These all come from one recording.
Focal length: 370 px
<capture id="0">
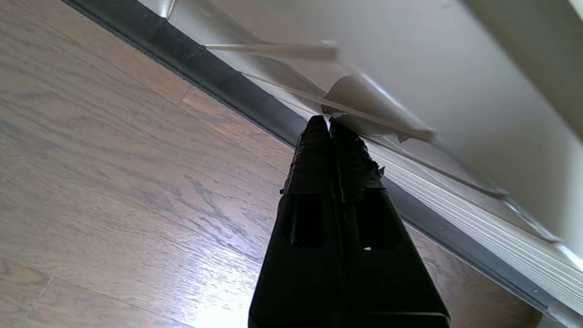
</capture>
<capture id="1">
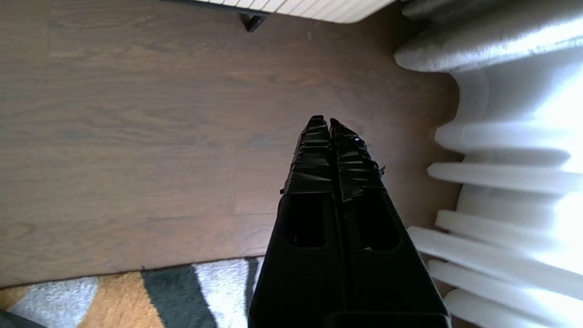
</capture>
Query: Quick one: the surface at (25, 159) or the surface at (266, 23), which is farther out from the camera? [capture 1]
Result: the surface at (266, 23)
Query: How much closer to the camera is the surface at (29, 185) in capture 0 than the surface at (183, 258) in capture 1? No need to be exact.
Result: 9 inches
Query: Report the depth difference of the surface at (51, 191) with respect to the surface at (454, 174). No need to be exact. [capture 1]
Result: -10 inches
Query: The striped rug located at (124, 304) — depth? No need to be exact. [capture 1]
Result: 25 inches
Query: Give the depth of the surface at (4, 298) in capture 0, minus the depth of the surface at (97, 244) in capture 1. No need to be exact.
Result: -7 inches
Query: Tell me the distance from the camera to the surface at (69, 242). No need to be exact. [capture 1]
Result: 24 inches
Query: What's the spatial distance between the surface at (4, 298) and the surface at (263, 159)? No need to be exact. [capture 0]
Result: 14 inches
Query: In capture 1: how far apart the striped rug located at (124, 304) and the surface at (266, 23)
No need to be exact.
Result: 23 inches
